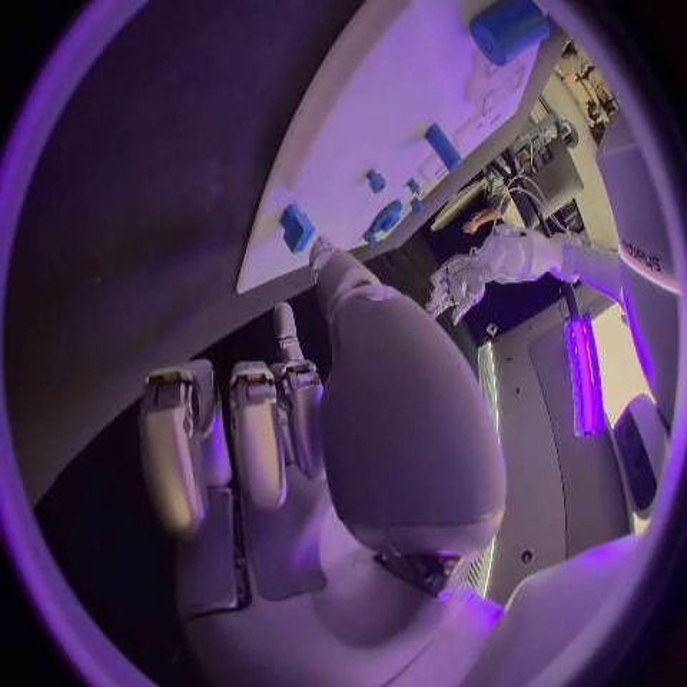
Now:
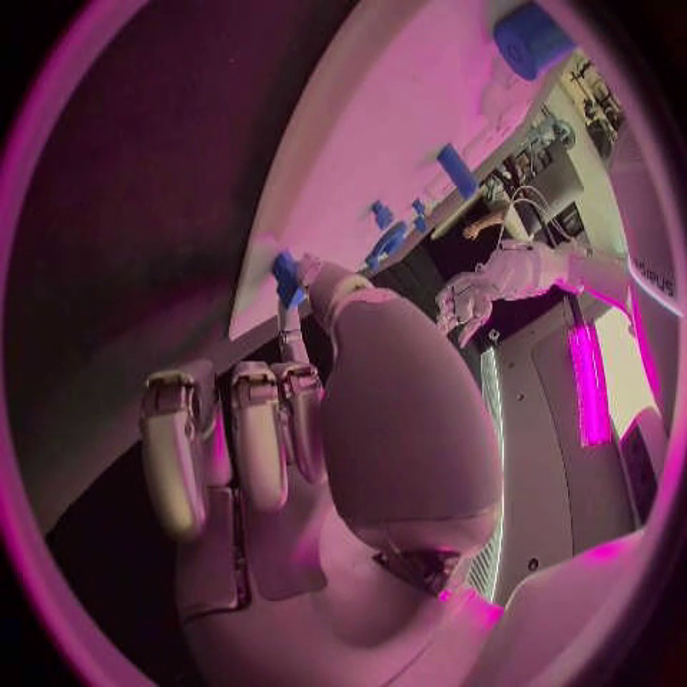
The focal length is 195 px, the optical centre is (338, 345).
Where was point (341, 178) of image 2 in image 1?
[341, 144]
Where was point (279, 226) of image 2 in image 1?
[290, 182]
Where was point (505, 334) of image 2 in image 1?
[504, 328]
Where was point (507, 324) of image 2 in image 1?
[505, 318]
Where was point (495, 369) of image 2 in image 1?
[493, 363]
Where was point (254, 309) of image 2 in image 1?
[261, 266]
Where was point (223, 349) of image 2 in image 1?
[230, 308]
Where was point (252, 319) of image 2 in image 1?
[258, 278]
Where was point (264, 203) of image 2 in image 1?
[279, 160]
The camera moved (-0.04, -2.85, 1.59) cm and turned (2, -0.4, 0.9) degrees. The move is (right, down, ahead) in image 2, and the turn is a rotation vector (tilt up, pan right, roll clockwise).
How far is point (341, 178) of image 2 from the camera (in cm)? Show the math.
In image 1: (341, 144)
Lens distortion: too large to triangulate
Depth ~ 7.9 cm
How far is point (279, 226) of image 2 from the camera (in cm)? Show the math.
In image 1: (290, 182)
Lens distortion: too large to triangulate
Depth ~ 8.9 cm
